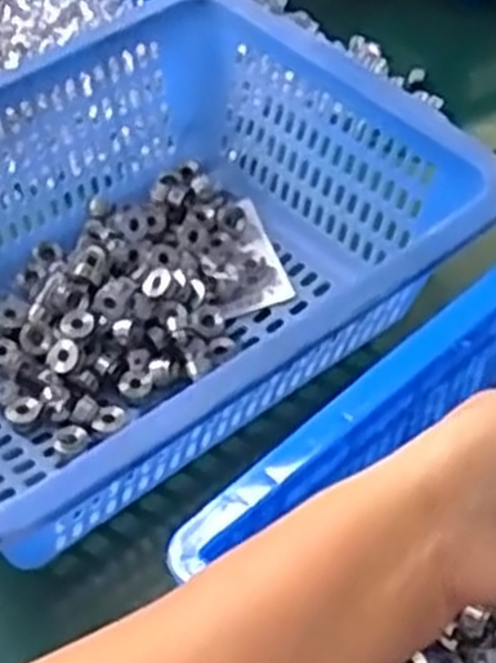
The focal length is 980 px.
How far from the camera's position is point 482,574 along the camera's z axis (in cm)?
34.7

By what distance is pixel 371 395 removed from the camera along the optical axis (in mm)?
465

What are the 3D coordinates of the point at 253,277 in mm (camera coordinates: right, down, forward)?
(3, -33, 638)

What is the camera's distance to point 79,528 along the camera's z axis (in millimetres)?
489

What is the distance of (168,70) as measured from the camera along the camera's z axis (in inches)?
26.27

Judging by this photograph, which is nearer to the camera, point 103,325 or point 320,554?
point 320,554

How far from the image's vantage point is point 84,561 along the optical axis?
0.521 m

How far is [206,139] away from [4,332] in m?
0.211

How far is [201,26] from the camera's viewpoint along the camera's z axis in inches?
26.21

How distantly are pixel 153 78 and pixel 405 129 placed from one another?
177 mm

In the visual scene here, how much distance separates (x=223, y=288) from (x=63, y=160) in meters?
0.134

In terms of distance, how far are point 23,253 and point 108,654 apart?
36.7 cm

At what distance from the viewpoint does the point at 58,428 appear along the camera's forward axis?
567 mm

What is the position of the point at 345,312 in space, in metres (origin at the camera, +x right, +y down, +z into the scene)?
(0.046, -0.008, 0.477)

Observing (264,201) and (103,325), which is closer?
(103,325)

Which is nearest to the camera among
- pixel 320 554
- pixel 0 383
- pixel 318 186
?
pixel 320 554

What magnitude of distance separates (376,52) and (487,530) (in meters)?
0.542

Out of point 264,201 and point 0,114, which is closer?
point 0,114

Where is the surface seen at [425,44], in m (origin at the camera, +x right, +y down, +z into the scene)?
(0.141, -0.227, 0.839)

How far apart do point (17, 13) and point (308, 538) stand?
1.874ft

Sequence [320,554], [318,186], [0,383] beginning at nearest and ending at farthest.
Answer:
1. [320,554]
2. [0,383]
3. [318,186]

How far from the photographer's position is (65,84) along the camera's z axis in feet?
2.031

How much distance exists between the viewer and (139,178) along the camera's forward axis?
68.9 centimetres
